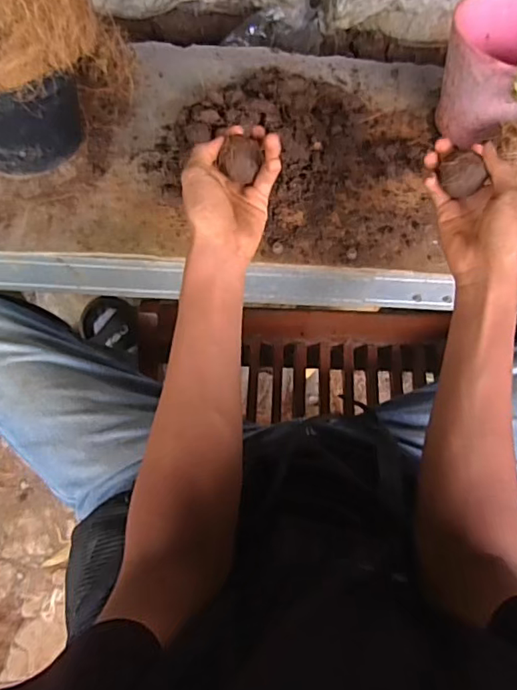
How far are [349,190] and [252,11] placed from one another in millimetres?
717

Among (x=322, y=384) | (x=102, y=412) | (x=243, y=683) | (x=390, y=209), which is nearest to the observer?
(x=243, y=683)

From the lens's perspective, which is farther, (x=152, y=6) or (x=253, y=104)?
(x=152, y=6)

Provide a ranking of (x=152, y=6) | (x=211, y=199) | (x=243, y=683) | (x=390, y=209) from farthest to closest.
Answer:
1. (x=152, y=6)
2. (x=390, y=209)
3. (x=211, y=199)
4. (x=243, y=683)

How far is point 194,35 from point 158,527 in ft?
3.708

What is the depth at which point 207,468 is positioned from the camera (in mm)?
387

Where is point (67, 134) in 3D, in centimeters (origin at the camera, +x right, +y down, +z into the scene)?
(-22.8, -25.5, 61.9)

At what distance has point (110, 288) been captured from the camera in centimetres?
62.7

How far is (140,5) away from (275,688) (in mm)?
1265

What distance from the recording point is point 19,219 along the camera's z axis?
0.601 metres

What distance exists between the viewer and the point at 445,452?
1.373 feet

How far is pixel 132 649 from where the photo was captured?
0.994 ft

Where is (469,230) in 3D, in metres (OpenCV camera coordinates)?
(0.195, -0.107, 0.464)

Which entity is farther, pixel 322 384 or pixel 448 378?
pixel 322 384

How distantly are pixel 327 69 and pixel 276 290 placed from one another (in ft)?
1.214

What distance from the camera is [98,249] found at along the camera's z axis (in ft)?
1.915

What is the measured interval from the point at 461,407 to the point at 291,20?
0.955 meters

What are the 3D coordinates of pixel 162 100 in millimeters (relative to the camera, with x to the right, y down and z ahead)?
(-131, -339, 697)

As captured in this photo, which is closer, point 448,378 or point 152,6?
point 448,378

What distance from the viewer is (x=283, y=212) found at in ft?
1.997

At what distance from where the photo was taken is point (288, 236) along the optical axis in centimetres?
59.1

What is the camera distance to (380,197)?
2.056ft

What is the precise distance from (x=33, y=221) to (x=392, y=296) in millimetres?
428
